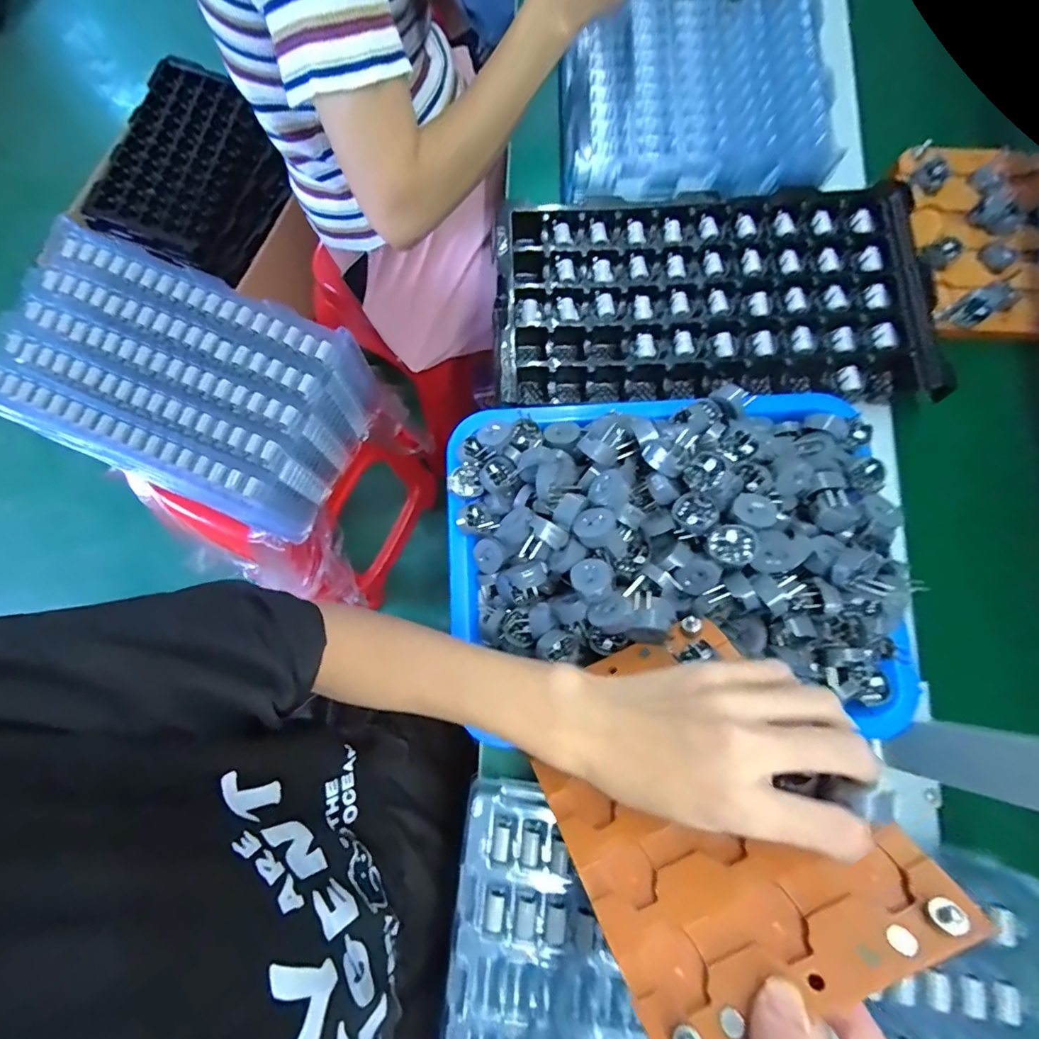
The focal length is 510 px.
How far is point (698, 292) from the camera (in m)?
0.42
